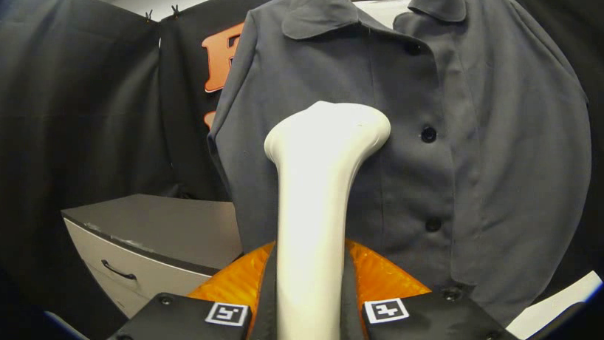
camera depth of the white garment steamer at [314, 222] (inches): 4.4
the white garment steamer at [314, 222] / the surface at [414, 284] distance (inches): 2.3
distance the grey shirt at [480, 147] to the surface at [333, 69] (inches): 7.1
